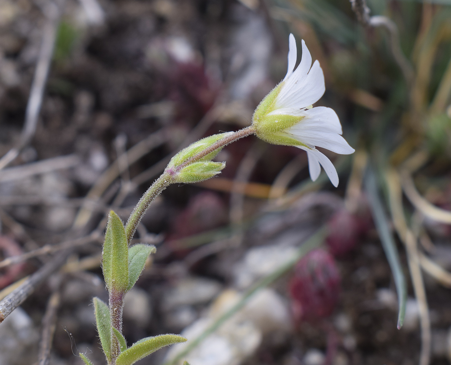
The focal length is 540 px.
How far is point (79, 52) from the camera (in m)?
0.111
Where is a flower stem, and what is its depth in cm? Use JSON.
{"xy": [168, 179], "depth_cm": 5.6}
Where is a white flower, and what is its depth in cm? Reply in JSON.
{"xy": [301, 115], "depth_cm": 5.8}
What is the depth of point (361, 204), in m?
0.093
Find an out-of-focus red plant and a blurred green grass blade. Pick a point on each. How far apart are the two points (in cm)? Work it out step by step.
Out-of-focus red plant: pixel (314, 286), depth ≈ 7.8 cm
Blurred green grass blade: pixel (387, 242), depth ≈ 8.1 cm
Offset in the image plane ≈ 1.3 cm
Depth offset = 8.1 - 7.8 = 0.3 cm
Distance = √(offset in the image plane² + depth offset²) = √(1.3² + 0.3²) = 1.3 cm
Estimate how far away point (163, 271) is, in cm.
9.5
